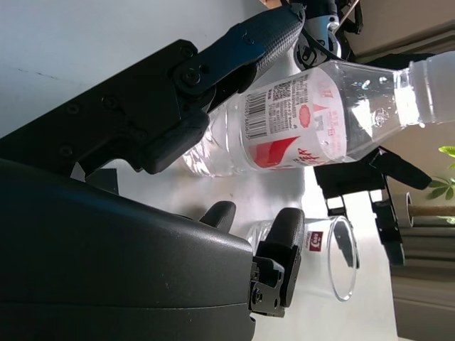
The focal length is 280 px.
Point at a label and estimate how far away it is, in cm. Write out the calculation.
Position in the image: (294, 128)
Opposite edges: (243, 124), (344, 114)
Apparent size = √((344 − 243)² + (124 − 114)²) = 101 px
True size ≈ 5.6 cm
Distance = focal length × true size ÷ apparent size = 280 × 5.6 ÷ 101 = 15.5 cm
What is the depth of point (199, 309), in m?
0.071
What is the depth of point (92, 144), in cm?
6.8
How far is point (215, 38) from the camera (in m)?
0.256
